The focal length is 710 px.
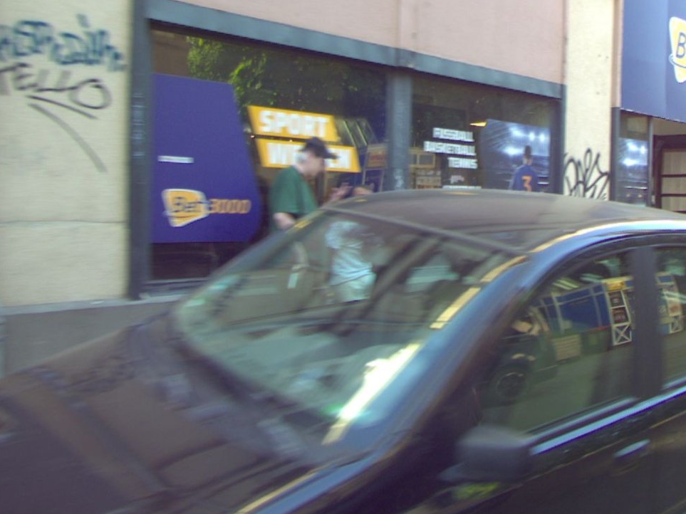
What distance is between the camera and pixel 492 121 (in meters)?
6.90

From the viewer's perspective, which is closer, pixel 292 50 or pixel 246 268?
pixel 246 268

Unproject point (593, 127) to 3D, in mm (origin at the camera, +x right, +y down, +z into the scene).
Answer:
(2901, -1444, 7922)

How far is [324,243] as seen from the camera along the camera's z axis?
2.48 metres

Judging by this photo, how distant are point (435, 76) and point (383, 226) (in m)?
4.22

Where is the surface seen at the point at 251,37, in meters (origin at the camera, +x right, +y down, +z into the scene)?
(-0.67, -1.56, 5.20)

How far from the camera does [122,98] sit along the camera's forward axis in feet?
15.4

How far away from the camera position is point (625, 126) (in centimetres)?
882

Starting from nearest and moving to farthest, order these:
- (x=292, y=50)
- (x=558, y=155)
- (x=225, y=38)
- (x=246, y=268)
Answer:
(x=246, y=268) → (x=225, y=38) → (x=292, y=50) → (x=558, y=155)

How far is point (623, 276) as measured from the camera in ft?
10.6

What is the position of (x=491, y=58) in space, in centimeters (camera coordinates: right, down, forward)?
(145, -186, 670)

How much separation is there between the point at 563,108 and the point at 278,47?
11.7 ft

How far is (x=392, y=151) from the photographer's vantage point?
6.09 metres

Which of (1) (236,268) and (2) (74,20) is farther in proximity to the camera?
(2) (74,20)

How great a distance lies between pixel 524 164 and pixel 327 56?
2.66 m

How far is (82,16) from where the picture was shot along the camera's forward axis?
446 centimetres

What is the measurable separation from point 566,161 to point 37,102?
5.34 m

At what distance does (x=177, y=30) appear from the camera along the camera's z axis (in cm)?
485

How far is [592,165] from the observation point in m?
7.94

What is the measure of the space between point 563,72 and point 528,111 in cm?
58

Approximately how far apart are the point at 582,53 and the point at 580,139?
93 centimetres

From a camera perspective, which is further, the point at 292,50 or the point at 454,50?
the point at 454,50

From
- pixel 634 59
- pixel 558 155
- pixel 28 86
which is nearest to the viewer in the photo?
pixel 28 86
